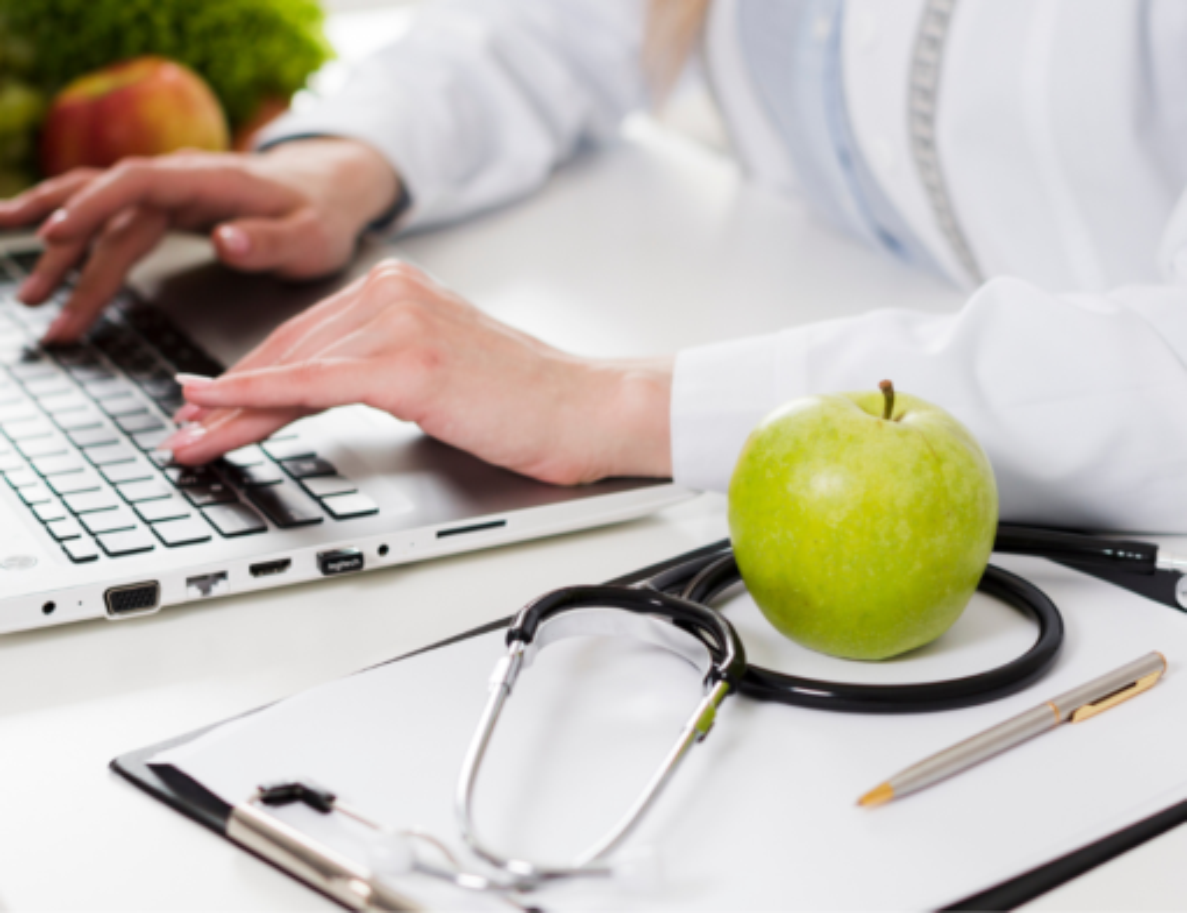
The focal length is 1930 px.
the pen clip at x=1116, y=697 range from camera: 54.1 centimeters
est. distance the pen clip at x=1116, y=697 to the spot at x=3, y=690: 31.7 centimeters
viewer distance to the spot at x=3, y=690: 55.6 centimeters
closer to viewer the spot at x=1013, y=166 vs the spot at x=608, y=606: The spot at x=608, y=606
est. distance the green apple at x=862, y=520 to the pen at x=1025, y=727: 7.1 centimeters
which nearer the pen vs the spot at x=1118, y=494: The pen
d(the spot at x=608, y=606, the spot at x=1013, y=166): 35.1 centimeters
